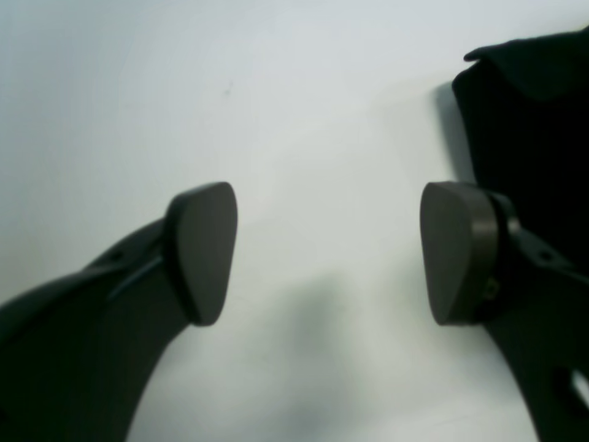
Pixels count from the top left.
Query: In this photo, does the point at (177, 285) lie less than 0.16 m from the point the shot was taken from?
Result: yes
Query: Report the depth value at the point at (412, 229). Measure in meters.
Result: 0.180 m
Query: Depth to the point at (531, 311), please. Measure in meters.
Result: 0.064 m
